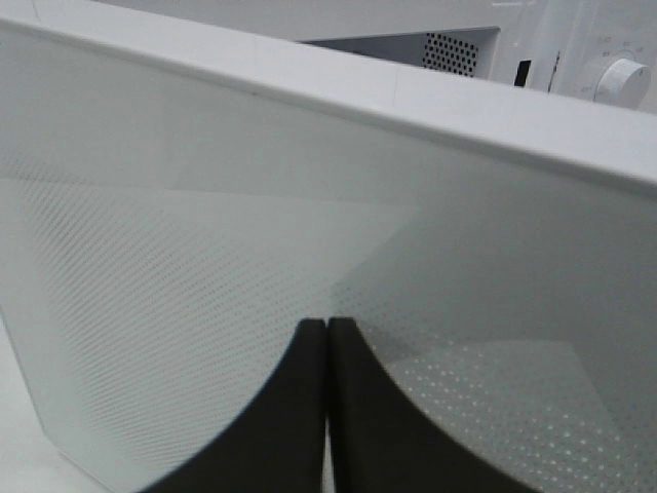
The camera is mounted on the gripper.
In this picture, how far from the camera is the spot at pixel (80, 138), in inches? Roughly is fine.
6 inches

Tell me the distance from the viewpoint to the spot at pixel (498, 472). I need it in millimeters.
62 millimeters

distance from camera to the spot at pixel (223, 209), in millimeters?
126 millimeters

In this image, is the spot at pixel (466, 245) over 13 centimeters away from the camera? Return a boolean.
false

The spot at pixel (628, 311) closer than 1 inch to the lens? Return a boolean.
false

